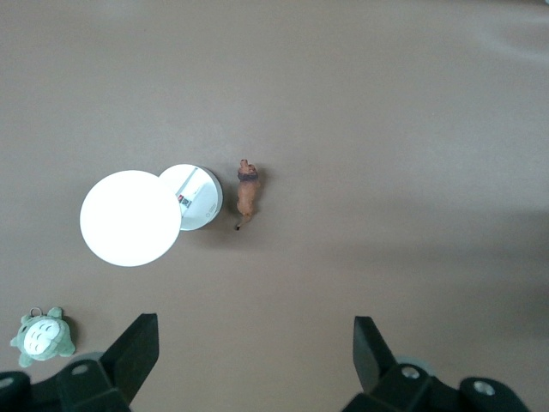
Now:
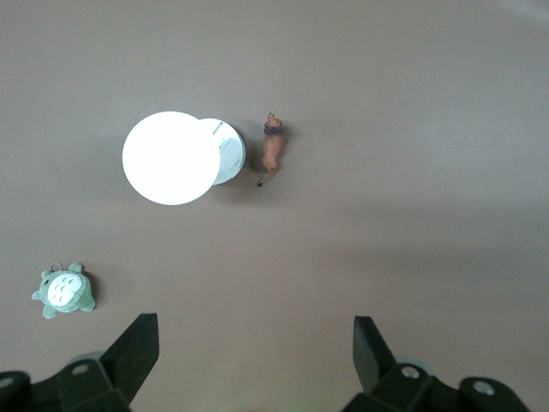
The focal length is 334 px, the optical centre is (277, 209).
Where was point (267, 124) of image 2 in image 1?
[239, 171]
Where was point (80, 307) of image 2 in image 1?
[58, 354]
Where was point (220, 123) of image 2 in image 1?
[195, 169]
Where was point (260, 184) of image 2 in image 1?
[238, 228]
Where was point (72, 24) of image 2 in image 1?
[51, 73]
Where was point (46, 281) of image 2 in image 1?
[24, 328]
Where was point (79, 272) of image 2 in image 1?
[58, 317]
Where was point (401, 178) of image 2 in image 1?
[382, 219]
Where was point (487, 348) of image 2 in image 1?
hidden
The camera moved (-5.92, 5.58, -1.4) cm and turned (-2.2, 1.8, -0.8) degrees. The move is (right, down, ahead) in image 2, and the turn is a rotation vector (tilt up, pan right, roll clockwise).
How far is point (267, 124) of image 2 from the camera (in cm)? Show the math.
Same point in image 1: (239, 171)
Lens distortion: small
Corrected for the turn = (239, 171) rotated by (2.2, -1.8, 0.8) degrees = (229, 157)
Parallax in x = 229 - 267 = -38 px
Pixels from centre = 229 - 277 = -48 px
Depth = (focal length × move right - pixels from centre × move ahead) / parallax = (334 × (-5.92) - (-48) × (-1.4)) / (-38) = (-1977.28 - 67.2) / (-38) = -2044.48 / (-38) = 53.8 cm
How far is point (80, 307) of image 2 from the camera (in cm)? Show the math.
Same point in image 1: (58, 354)
Lens distortion: small
Corrected for the turn = (58, 354) rotated by (2.2, -1.8, 0.8) degrees = (44, 339)
Parallax in x = 44 - 80 = -36 px
Pixels from centre = 44 - 277 = -233 px
Depth = (focal length × move right - pixels from centre × move ahead) / parallax = (334 × (-5.92) - (-233) × (-1.4)) / (-36) = (-1977.28 - 326.2) / (-36) = -2303.48 / (-36) = 64.0 cm
